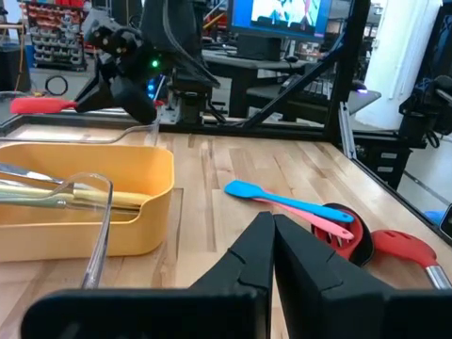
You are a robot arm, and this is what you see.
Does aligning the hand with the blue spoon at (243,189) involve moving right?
no
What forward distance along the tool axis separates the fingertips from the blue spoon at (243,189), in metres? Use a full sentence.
The axial distance from the jaws to the blue spoon at (243,189) is 0.360 metres.
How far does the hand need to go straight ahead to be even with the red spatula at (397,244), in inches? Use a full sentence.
Along the tool axis, the red spatula at (397,244) sits beyond the tool tip by 8.6 inches.
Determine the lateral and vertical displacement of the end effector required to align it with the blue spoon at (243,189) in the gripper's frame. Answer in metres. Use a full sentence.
In the gripper's own frame, pointing the fingers straight at the blue spoon at (243,189) calls for a shift of 0.014 metres left and 0.140 metres down.
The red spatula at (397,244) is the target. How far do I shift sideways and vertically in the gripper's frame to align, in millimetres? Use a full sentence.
The in-plane displacement from the gripper axis to the red spatula at (397,244) amounts to 174 millimetres right and 152 millimetres down.
